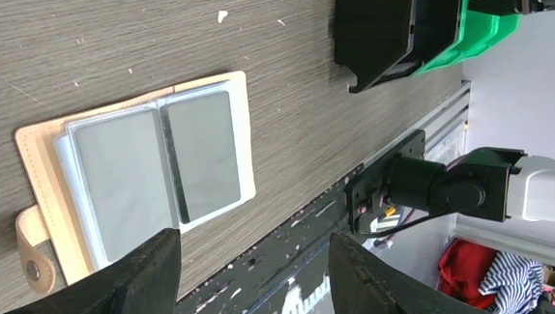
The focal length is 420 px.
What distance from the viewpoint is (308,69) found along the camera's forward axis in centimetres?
38.3

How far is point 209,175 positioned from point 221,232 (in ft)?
0.199

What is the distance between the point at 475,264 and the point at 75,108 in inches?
31.50

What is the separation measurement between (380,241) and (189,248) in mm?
334

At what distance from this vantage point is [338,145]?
1.470 feet

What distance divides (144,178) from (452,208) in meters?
0.344

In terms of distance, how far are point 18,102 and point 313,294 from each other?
1.169 ft

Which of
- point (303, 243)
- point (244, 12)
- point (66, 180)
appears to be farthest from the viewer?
point (303, 243)

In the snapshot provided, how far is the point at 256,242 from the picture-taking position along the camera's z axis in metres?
0.370

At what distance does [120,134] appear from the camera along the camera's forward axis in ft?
0.783

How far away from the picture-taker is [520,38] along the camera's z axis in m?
0.671

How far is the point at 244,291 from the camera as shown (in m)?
0.369

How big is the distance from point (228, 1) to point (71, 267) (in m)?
0.203

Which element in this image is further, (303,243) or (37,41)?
(303,243)

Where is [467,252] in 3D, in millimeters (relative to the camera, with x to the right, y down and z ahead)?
(373, 189, 825)

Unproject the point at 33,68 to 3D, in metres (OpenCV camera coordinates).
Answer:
(-0.123, -0.045, 0.207)

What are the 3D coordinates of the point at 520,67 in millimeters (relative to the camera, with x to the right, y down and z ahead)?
(386, -142, 687)

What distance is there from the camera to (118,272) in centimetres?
9.6

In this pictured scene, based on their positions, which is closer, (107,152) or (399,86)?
(107,152)

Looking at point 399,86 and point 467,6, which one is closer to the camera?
point 467,6

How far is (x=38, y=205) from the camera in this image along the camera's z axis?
217 millimetres

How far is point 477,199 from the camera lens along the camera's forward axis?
0.438 metres

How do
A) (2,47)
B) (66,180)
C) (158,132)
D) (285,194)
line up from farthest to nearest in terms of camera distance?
1. (285,194)
2. (158,132)
3. (66,180)
4. (2,47)
